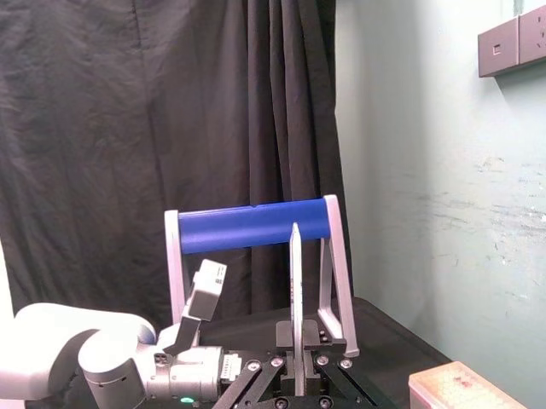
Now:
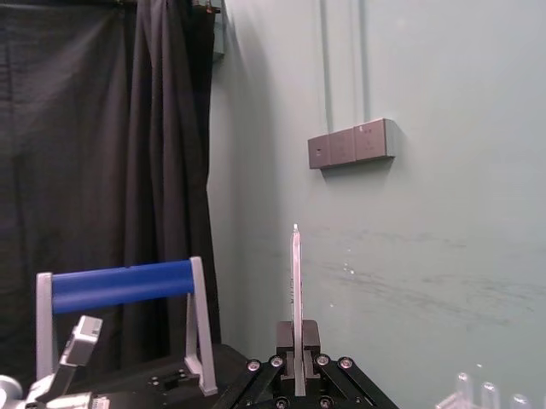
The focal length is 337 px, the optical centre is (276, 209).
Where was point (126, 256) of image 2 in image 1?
[252, 199]
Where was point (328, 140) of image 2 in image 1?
[517, 26]
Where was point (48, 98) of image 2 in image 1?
[170, 39]
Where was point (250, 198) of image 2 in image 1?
[385, 131]
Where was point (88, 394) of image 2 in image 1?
[218, 348]
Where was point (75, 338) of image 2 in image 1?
[195, 288]
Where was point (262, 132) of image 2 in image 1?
[403, 43]
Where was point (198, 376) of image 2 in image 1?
[344, 341]
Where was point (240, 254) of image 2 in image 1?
[372, 197]
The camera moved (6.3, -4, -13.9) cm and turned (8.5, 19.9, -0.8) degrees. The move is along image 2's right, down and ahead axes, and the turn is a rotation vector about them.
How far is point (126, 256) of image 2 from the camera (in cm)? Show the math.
Match in image 1: (252, 199)
Lens distortion: small
With the camera's turn undone = (252, 199) rotated by (-8.5, -19.9, 0.8) degrees = (125, 250)
Disparity in y = 250 − 256 = -6 px, too small to triangulate
Estimated depth ≈ 114.9 cm
